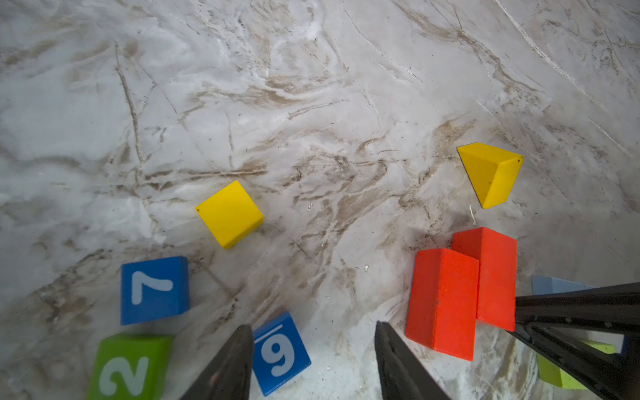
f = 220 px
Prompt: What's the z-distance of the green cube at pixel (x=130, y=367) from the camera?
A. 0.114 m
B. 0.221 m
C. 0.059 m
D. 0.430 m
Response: A

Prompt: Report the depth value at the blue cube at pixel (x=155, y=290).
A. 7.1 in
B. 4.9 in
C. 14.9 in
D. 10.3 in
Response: B

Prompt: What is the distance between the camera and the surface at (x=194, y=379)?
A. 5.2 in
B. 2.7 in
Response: A

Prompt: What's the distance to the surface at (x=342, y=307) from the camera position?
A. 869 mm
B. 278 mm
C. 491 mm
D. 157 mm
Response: D

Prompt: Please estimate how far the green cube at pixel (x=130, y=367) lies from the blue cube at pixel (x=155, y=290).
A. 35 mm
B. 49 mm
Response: A

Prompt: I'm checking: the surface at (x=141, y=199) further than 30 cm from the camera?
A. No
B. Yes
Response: A

